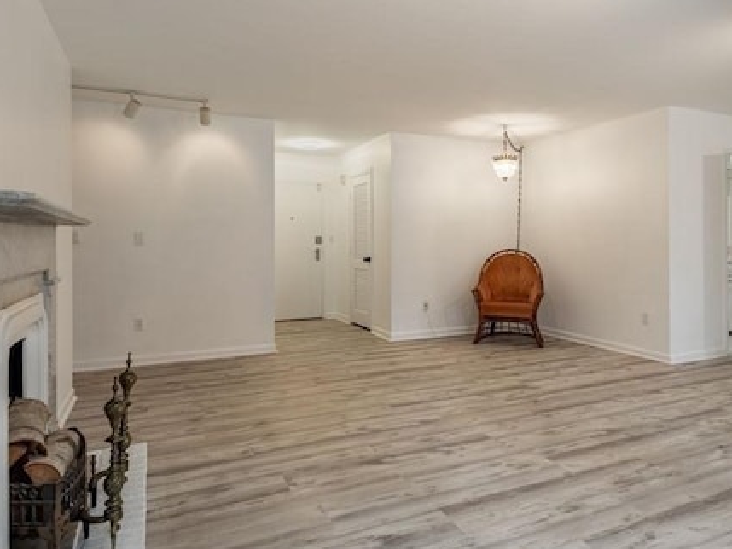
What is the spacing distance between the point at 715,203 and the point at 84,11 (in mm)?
5516

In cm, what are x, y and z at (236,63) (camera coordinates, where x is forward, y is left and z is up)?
(364, 92, 153)

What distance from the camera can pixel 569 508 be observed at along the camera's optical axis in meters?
2.21

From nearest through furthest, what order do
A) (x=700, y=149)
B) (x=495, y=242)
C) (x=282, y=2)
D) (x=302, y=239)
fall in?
(x=282, y=2) < (x=700, y=149) < (x=495, y=242) < (x=302, y=239)

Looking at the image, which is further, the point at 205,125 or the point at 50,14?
the point at 205,125

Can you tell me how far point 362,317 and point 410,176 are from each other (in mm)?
2081

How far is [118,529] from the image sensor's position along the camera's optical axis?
6.64 feet

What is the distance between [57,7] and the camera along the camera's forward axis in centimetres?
282

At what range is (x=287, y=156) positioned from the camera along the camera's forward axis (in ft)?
24.6

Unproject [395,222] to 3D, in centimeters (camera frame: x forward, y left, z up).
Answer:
(597, -36, 63)

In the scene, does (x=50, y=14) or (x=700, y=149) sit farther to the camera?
(x=700, y=149)

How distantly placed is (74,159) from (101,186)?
312 mm

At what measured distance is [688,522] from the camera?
207cm

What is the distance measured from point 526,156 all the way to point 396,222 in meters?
2.00

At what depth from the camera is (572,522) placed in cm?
210

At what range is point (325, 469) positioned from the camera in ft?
8.71

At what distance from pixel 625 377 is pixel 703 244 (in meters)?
1.75

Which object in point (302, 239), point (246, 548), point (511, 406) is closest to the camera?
point (246, 548)

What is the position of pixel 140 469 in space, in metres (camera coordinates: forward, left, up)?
(2.68, 1.12, -0.98)

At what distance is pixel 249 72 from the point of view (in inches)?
150

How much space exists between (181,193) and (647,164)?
460 cm

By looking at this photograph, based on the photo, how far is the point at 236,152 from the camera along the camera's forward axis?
204 inches

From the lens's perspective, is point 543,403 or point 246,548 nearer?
point 246,548
